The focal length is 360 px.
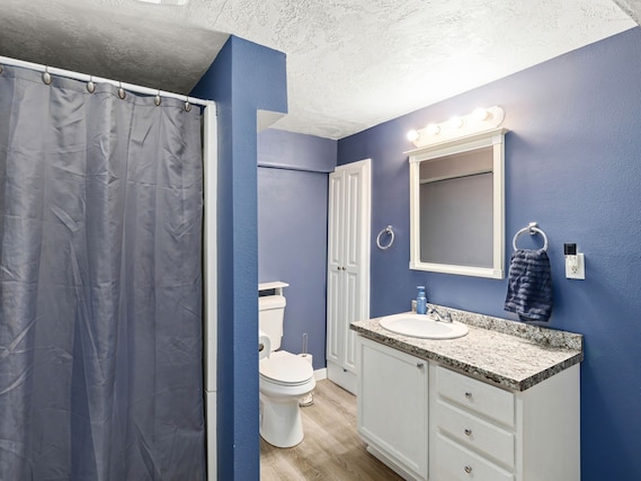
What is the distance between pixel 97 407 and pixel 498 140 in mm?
2287

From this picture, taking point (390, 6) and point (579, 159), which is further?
point (579, 159)

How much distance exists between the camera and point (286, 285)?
291cm

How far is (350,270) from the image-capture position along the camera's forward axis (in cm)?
303

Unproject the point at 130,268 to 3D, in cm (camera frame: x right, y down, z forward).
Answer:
(-80, 12, 149)

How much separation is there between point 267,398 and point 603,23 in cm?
256

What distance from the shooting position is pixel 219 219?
1.63 m

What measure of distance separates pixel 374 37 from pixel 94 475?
6.95ft

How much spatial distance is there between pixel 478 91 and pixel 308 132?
54.1 inches

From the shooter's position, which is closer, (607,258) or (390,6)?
(390,6)

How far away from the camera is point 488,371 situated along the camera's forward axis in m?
1.47

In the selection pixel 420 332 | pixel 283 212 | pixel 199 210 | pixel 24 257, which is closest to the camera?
pixel 24 257

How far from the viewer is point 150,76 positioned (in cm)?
190

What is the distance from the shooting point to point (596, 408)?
164cm

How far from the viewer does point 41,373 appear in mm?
1321

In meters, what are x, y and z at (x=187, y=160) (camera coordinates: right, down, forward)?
(-0.60, -0.36, 1.60)

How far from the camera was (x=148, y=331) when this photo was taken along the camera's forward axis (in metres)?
1.50

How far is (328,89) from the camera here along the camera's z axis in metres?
2.13

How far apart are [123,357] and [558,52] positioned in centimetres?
241

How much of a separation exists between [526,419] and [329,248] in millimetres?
2080

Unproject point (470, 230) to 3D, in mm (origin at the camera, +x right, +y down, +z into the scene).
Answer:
(909, -62, 2180)

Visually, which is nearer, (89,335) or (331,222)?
(89,335)

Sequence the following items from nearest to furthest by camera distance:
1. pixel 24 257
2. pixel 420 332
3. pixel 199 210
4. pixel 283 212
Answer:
pixel 24 257, pixel 199 210, pixel 420 332, pixel 283 212
